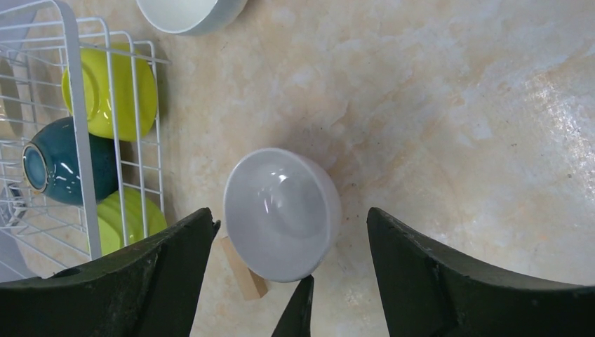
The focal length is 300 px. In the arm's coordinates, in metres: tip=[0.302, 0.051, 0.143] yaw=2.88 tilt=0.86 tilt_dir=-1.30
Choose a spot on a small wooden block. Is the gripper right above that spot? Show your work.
Small wooden block: at (250, 282)
Going straight down, the gripper lands at: (369, 174)
Offset right in the picture ≈ -0.122 m
Offset up in the picture ≈ -0.130 m
Picture right, in the arm's axes = (cos(yaw), sin(yaw)) = (cos(2.88), sin(2.88)) = (-0.966, 0.259)
Picture up, in the arm's axes = (-sin(yaw), cos(yaw)) = (-0.259, -0.966)
Move = offset right × picture right + offset up × picture up = -0.122 × (-0.966, 0.259) + (-0.130) × (-0.259, -0.966) = (0.152, 0.094) m
Goal = tip + move = (0.302, 0.051) + (0.152, 0.094) = (0.454, 0.145) m
Distance to move = √(0.152² + 0.094²) = 0.179 m
Lined up (within 0.02 m)? 0.179 ≥ 0.02, so no
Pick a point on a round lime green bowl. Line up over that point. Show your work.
Round lime green bowl: at (102, 124)
Going straight down, the gripper lands at: (369, 174)
Offset right in the picture ≈ -0.264 m
Offset up in the picture ≈ 0.039 m
Picture right, in the arm's axes = (cos(yaw), sin(yaw)) = (cos(2.88), sin(2.88)) = (-0.966, 0.259)
Picture up, in the arm's axes = (-sin(yaw), cos(yaw)) = (-0.259, -0.966)
Move = offset right × picture right + offset up × picture up = -0.264 × (-0.966, 0.259) + 0.039 × (-0.259, -0.966) = (0.245, -0.106) m
Goal = tip + move = (0.302, 0.051) + (0.245, -0.106) = (0.547, -0.055) m
Distance to move = √(0.245² + (-0.106)²) = 0.267 m
Lined up to begin with (within 0.02 m)? 0.267 ≥ 0.02, so no
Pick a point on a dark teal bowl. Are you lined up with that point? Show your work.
Dark teal bowl: at (50, 158)
Going straight down, the gripper lands at: (369, 174)
Offset right in the picture ≈ -0.339 m
Offset up in the picture ≈ 0.000 m
Picture right, in the arm's axes = (cos(yaw), sin(yaw)) = (cos(2.88), sin(2.88)) = (-0.966, 0.259)
Picture up, in the arm's axes = (-sin(yaw), cos(yaw)) = (-0.259, -0.966)
Move = offset right × picture right + offset up × picture up = -0.339 × (-0.966, 0.259) + 0.000 × (-0.259, -0.966) = (0.327, -0.088) m
Goal = tip + move = (0.302, 0.051) + (0.327, -0.088) = (0.629, -0.037) m
Distance to move = √(0.327² + (-0.088)²) = 0.339 m
Lined up (within 0.02 m)? 0.339 ≥ 0.02, so no
